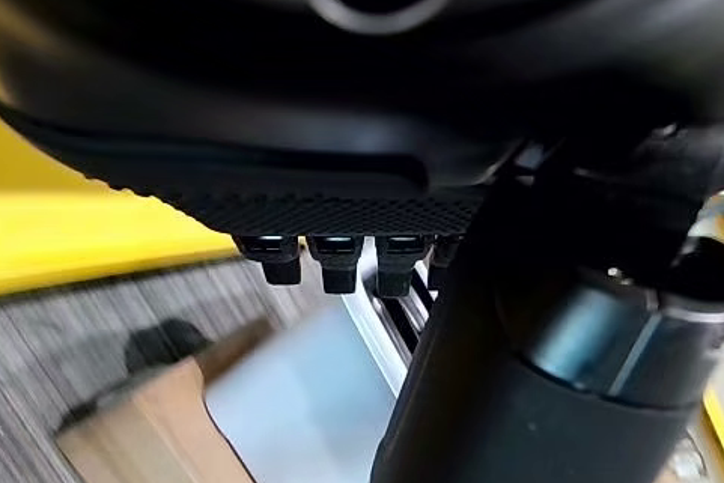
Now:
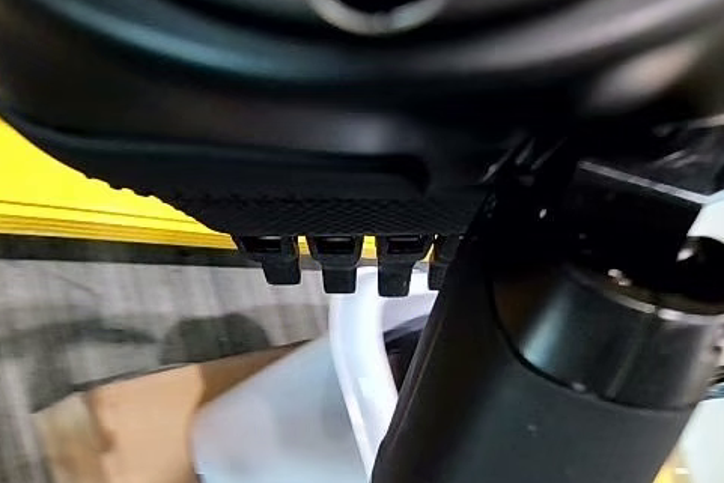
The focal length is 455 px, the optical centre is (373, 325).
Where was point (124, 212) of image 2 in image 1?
[117, 251]
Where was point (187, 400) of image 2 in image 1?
[199, 384]
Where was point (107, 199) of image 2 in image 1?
[102, 243]
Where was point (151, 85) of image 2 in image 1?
on the gripper
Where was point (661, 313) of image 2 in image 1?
on the gripper
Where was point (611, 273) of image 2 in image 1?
on the gripper
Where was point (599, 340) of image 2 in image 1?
on the gripper
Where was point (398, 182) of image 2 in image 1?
on the gripper
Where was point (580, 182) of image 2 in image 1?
on the gripper
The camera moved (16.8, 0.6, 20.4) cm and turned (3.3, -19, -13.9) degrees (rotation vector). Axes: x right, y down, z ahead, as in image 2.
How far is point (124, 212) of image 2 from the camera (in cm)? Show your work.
Same point in image 1: (117, 251)
Lens distortion: small
With the camera's turn undone = (117, 251) rotated by (-3.3, 19, 13.9) degrees = (308, 249)
Shift in x = 308 - 124 = 184 px
Pixels from centre = 308 - 373 = -65 px
Depth = (focal length * move right - pixels from centre * move ahead) / shift = (455 * 16.8 - (-65) * 20.4) / 184 = (7644 - (-1326)) / 184 = 8970 / 184 = 48.8 cm
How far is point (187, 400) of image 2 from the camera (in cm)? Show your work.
Same point in image 1: (199, 384)
Lens distortion: small
With the camera's turn undone = (199, 384) rotated by (-3.3, 19, 13.9) degrees = (344, 382)
Shift in x = 344 - 187 = 157 px
Pixels from centre = 344 - 373 = -29 px
Depth = (focal length * move right - pixels from centre * move ahead) / shift = (455 * 16.8 - (-29) * 20.4) / 157 = (7644 - (-591.6)) / 157 = 8235.6 / 157 = 52.5 cm
